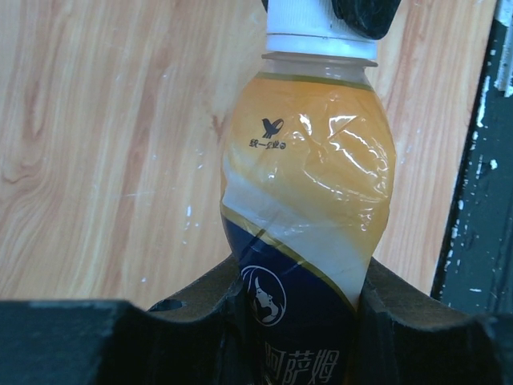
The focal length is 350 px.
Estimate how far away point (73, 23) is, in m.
0.292
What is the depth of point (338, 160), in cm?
7.8
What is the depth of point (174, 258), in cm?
29.0
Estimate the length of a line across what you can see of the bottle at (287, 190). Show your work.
Actual size ≈ 4.2 cm
Edges: (221, 186), (389, 198)
Apparent size = √((389 − 221)² + (198 − 186)²) = 168 px
